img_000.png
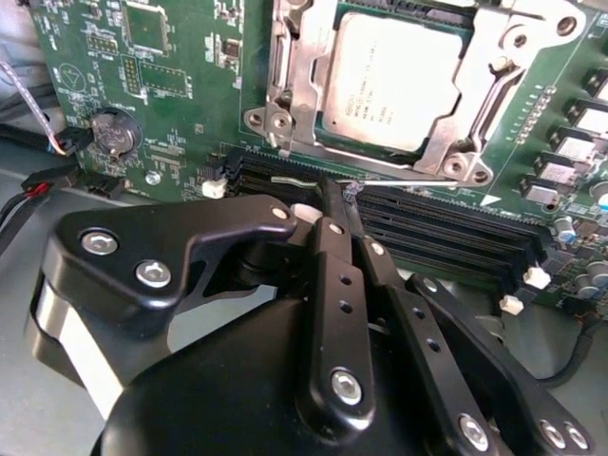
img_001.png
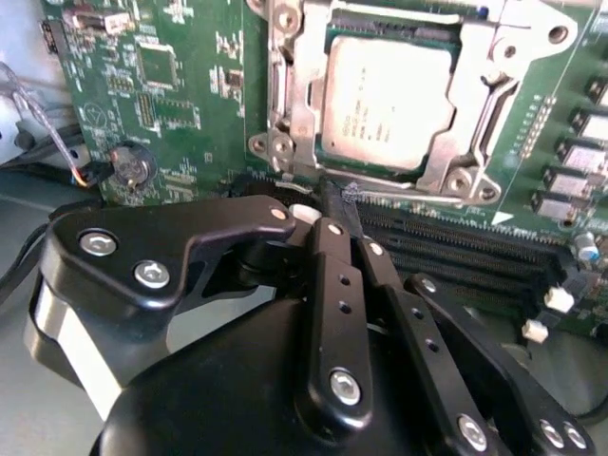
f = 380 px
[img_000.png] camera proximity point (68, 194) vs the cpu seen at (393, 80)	The cpu seen at (393, 80)
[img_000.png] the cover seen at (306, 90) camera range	13.6cm
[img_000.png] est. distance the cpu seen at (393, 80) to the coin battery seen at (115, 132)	12.5cm
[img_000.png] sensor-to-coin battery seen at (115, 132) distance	17.1cm
